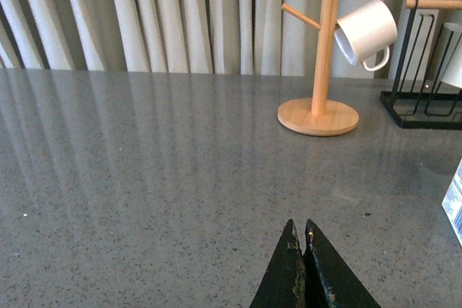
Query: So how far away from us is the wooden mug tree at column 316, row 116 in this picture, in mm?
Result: 530 millimetres
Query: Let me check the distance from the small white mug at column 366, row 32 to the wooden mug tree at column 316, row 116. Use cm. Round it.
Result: 14 centimetres
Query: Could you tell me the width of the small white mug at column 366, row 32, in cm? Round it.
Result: 8 centimetres
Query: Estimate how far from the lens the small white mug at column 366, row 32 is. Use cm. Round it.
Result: 46 centimetres
